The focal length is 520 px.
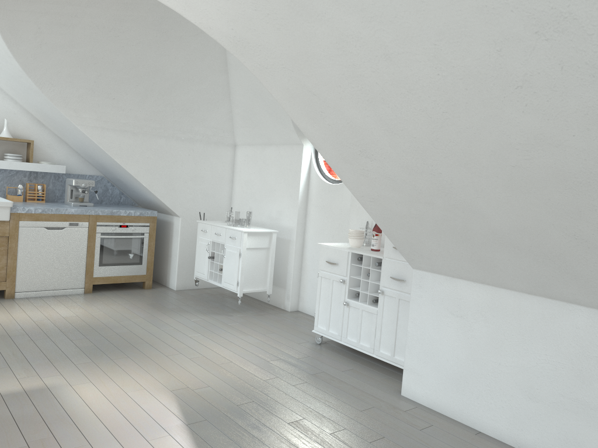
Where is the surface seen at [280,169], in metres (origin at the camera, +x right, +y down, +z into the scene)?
(-0.21, -0.46, 6.03)

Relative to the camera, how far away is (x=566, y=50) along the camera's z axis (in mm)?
1568

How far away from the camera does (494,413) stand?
3138 millimetres

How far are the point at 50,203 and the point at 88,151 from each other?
0.75 metres

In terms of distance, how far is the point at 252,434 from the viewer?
2931 mm

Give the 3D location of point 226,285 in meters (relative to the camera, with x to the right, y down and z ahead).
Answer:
(-0.78, 0.84, 5.61)

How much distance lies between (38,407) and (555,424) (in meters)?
2.96

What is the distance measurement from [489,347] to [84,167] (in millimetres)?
5424

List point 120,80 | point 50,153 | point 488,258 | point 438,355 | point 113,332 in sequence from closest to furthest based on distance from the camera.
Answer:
point 488,258
point 438,355
point 113,332
point 120,80
point 50,153

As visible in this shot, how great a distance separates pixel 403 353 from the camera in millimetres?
3943

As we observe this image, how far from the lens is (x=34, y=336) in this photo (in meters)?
4.27

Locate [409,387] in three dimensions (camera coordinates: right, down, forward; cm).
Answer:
(78, 126, 363)

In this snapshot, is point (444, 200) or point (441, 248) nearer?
point (444, 200)

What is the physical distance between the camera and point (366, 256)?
4332mm

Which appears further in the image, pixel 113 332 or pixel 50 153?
pixel 50 153

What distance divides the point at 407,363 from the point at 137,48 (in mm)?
3710

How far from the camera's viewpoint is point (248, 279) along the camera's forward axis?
18.2 feet

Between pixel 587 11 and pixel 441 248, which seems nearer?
pixel 587 11

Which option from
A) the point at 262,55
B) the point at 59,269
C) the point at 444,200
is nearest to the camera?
the point at 262,55

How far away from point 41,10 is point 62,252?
263 cm

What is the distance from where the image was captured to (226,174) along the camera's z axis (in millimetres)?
6737

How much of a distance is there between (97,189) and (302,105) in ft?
16.0

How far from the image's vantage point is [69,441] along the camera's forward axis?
8.83 ft
